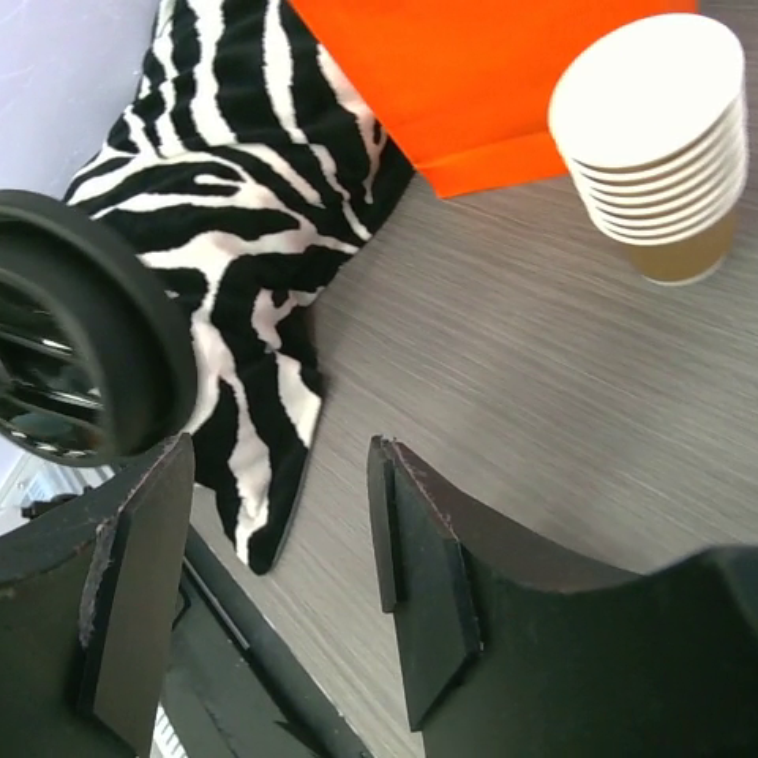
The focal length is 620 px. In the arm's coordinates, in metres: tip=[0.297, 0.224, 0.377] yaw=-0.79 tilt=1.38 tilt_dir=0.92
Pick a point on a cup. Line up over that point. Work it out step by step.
Cup: at (646, 117)
Where the gripper would land: (600, 604)
Gap right in the picture ≈ 0.102 m
Gap up in the picture ≈ 0.211 m
Picture right, in the arm's axes = (cos(yaw), sin(yaw)) = (cos(-0.79), sin(-0.79)) = (0.704, -0.710)
Picture up, in the arm's axes = (-sin(yaw), cos(yaw)) = (0.710, 0.704)
Move = gap right × picture right + gap up × picture up = 0.102 × (0.704, -0.710) + 0.211 × (0.710, 0.704) = (0.222, 0.076) m
Goal = tip + move = (0.297, 0.224) + (0.222, 0.076) = (0.519, 0.300) m
Distance to move = √(0.222² + 0.076²) = 0.235 m
Already lined up (within 0.02 m)? 0.235 ≥ 0.02, so no
